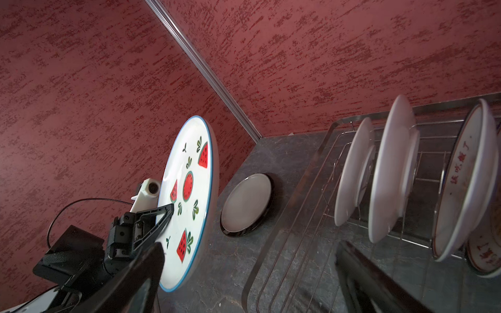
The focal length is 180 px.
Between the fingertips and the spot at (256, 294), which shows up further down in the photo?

The spot at (256, 294)

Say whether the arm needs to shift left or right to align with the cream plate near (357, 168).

Right

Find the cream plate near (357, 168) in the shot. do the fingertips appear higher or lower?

Lower

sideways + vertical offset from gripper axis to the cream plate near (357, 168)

Right by 15.7 cm; down by 4.3 cm

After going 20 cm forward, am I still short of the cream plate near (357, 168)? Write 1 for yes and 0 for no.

0

